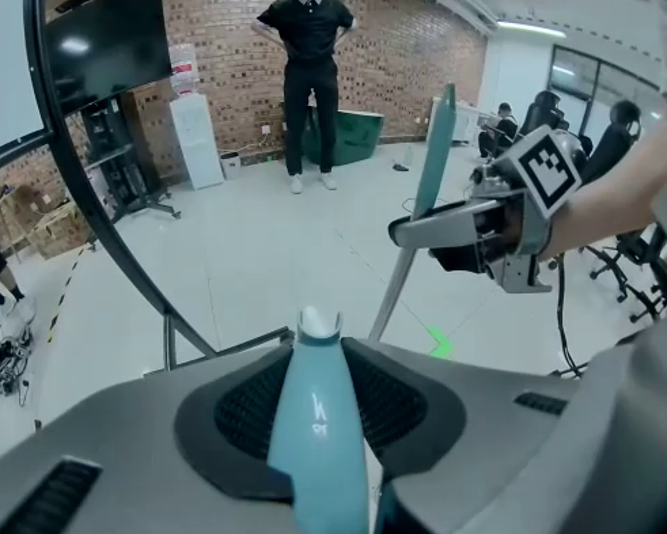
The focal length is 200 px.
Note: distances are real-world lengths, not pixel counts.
[INFO] pixel [185, 253] to pixel [344, 144] straight line: 162 centimetres
[INFO] pixel [344, 144] depth (from camera): 172 centimetres
[INFO] pixel [185, 253] distance from viewpoint: 97 centimetres
